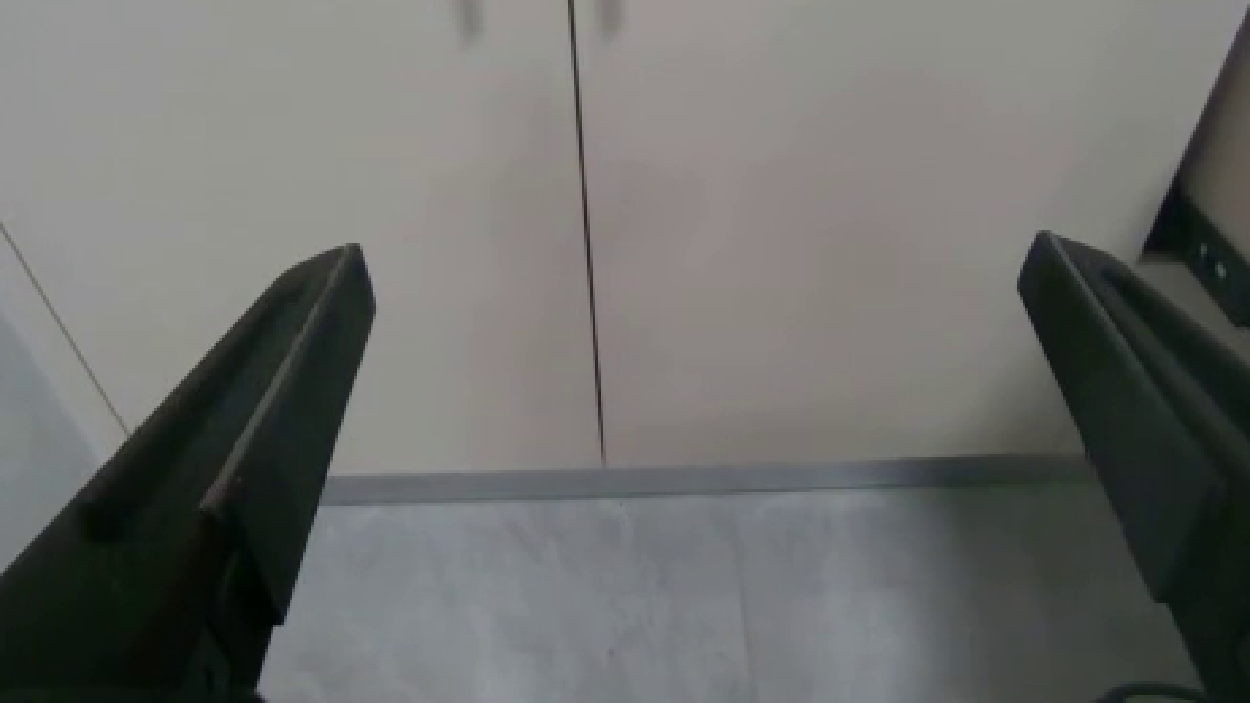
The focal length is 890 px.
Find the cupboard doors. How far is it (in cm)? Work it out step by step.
Pixel: (859, 133)
Edges: (585, 137), (1186, 137)
Apparent span = 1186 - 585 = 601 px
Actual span ≈ 39.0 cm
Distance from the camera = focal length × actual span / apparent span = 890 × 39.0 / 601 = 57.8 cm
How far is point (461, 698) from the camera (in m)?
0.729
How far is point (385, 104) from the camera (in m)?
0.537
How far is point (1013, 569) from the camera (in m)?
0.809
